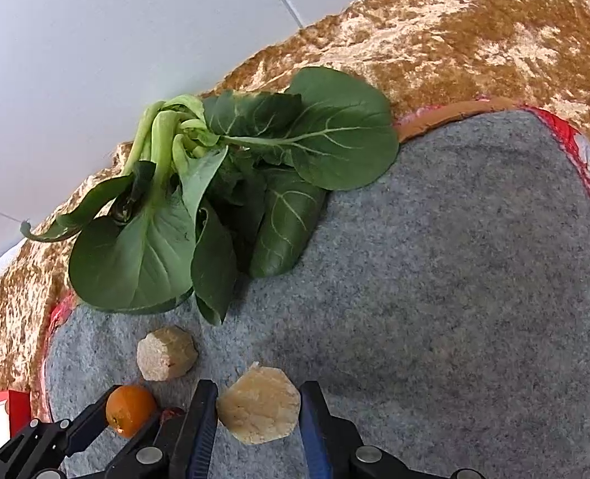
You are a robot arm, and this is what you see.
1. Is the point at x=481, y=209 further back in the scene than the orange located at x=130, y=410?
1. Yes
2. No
2
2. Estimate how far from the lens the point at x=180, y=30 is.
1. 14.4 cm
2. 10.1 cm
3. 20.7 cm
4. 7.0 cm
3
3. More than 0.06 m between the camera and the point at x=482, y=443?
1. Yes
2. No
1
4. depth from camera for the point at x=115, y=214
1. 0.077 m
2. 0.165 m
2
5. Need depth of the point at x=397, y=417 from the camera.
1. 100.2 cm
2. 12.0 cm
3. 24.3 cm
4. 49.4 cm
2
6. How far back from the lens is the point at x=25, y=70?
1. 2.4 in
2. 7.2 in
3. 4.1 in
2
